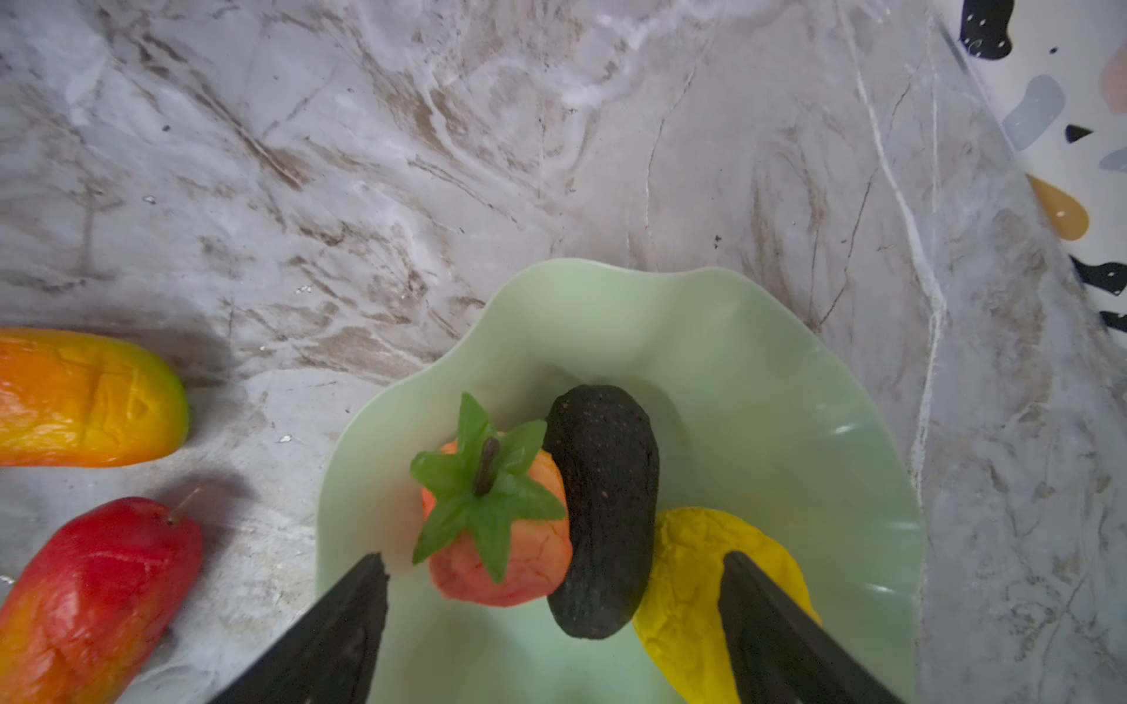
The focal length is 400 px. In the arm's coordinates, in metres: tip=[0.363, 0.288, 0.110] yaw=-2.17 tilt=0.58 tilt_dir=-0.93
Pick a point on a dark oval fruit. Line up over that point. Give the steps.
Dark oval fruit: pixel (600, 443)
Going straight down, the gripper lands at: (538, 543)
Gap right in the image ≈ 0.028 m
Gap up in the image ≈ 0.021 m
Image right, in the arm's axes = (cos(yaw), sin(yaw)) = (cos(-2.17), sin(-2.17)) = (-0.564, -0.826)
Image up, in the arm's axes = (-sin(yaw), cos(yaw)) = (0.826, -0.564)
Move = gap right * image right + gap up * image up = 0.028 * (-0.564, -0.826) + 0.021 * (0.826, -0.564) = (0.002, -0.035) m
Target = tip + move = (0.363, 0.288) + (0.002, -0.035) = (0.365, 0.253) m
Distance to move = sqrt(0.002^2 + (-0.035)^2) = 0.035 m
Lined up already (within 0.02 m)? 0.035 >= 0.02, so no
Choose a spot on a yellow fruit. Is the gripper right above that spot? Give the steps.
Yellow fruit: pixel (678, 626)
Going straight down, the gripper lands at: (538, 543)
Gap right in the image ≈ 0.055 m
Gap up in the image ≈ -0.039 m
Image right, in the arm's axes = (cos(yaw), sin(yaw)) = (cos(-2.17), sin(-2.17)) = (-0.564, -0.826)
Image up, in the arm's axes = (-sin(yaw), cos(yaw)) = (0.826, -0.564)
Move = gap right * image right + gap up * image up = 0.055 * (-0.564, -0.826) + (-0.039) * (0.826, -0.564) = (-0.063, -0.023) m
Target = tip + move = (0.363, 0.288) + (-0.063, -0.023) = (0.300, 0.265) m
Distance to move = sqrt((-0.063)^2 + (-0.023)^2) = 0.067 m
Lined up (within 0.02 m)? 0.067 >= 0.02, so no
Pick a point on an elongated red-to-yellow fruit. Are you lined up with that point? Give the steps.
Elongated red-to-yellow fruit: pixel (91, 397)
Going straight down, the gripper lands at: (538, 543)
Gap right in the image ≈ -0.137 m
Gap up in the image ≈ 0.039 m
Image right, in the arm's axes = (cos(yaw), sin(yaw)) = (cos(-2.17), sin(-2.17)) = (-0.564, -0.826)
Image up, in the arm's axes = (-sin(yaw), cos(yaw)) = (0.826, -0.564)
Move = gap right * image right + gap up * image up = -0.137 * (-0.564, -0.826) + 0.039 * (0.826, -0.564) = (0.109, 0.091) m
Target = tip + move = (0.363, 0.288) + (0.109, 0.091) = (0.472, 0.379) m
Distance to move = sqrt(0.109^2 + 0.091^2) = 0.142 m
Lined up (within 0.02 m)? 0.142 >= 0.02, so no
